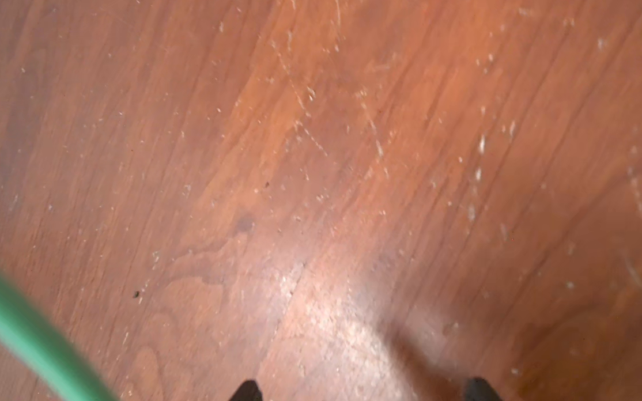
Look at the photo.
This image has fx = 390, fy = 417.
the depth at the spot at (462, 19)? Around 0.113 metres.
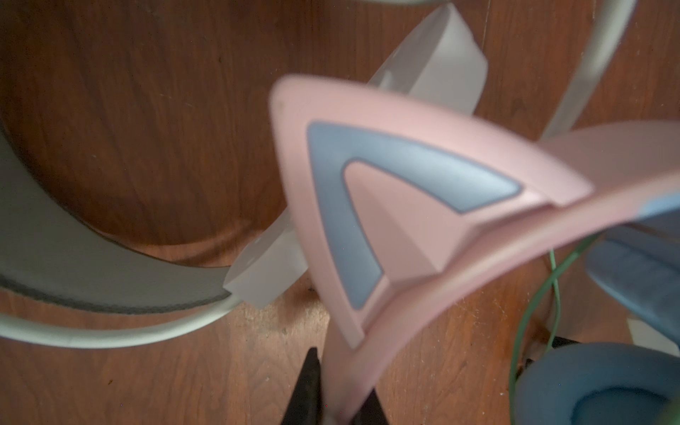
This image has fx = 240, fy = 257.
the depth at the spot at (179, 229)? Around 0.138 metres.
